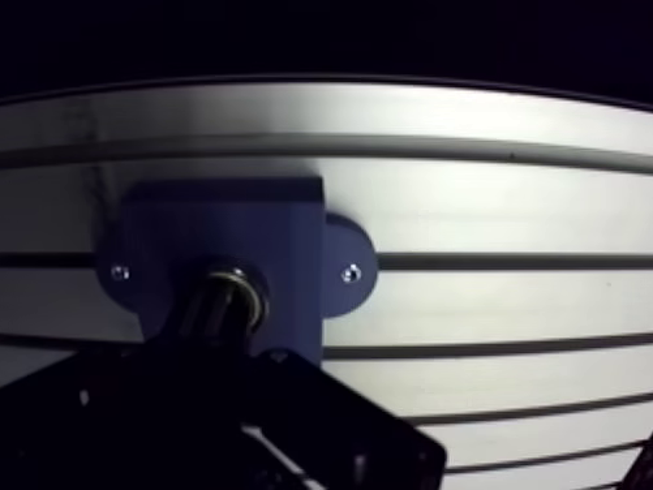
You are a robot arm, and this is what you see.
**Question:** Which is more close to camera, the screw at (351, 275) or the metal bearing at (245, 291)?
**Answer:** the metal bearing

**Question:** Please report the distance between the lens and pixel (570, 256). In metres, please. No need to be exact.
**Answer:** 0.22 m

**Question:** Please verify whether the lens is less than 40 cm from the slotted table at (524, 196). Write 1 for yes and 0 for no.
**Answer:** 1

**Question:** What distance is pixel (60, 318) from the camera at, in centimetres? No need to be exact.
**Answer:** 22 cm

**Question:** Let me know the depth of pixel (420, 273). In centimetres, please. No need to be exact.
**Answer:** 21 cm

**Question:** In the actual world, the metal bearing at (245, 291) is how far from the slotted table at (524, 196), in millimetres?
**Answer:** 119 mm

